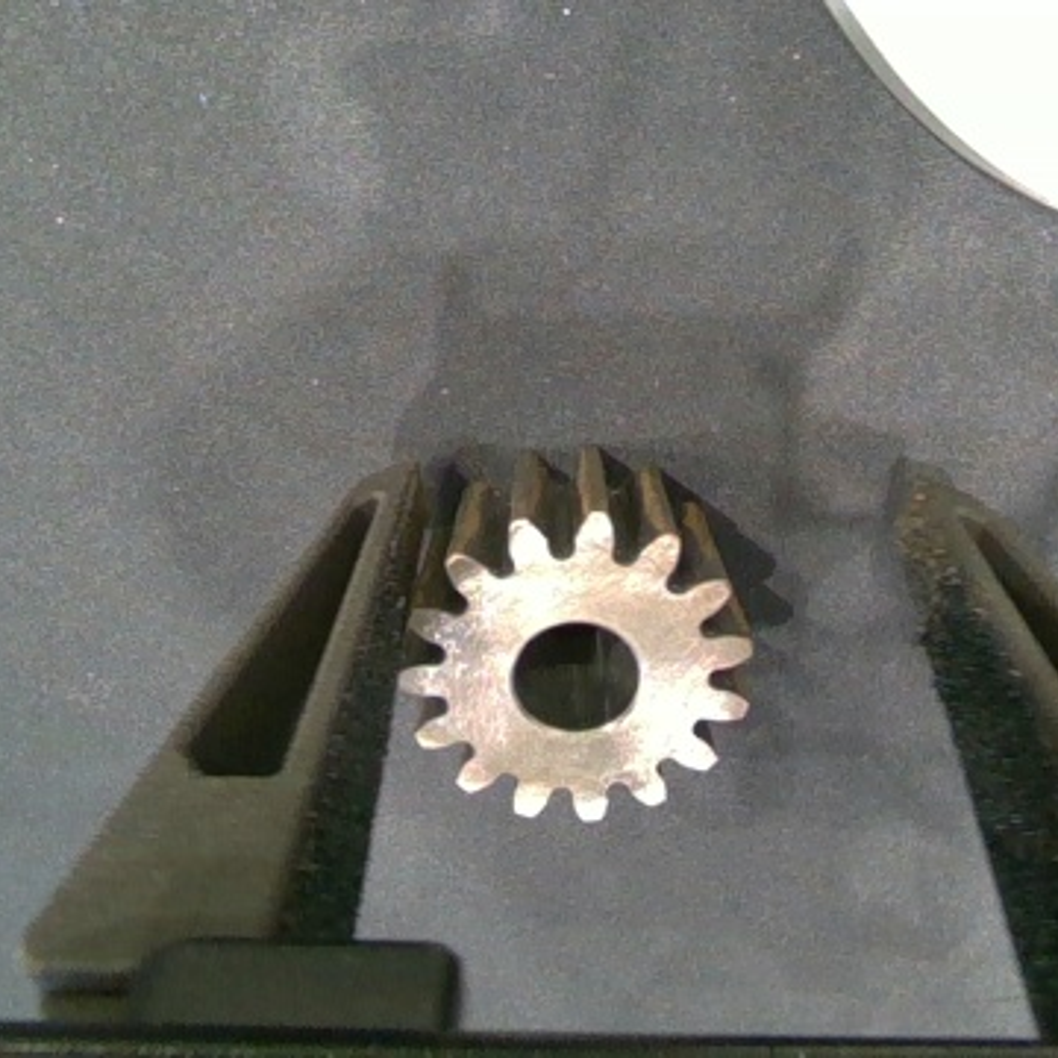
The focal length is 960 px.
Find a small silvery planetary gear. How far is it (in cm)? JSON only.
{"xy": [553, 721], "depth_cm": 11.5}
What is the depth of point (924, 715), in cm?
14.8
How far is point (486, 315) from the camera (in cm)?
12.1
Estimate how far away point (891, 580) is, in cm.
13.9
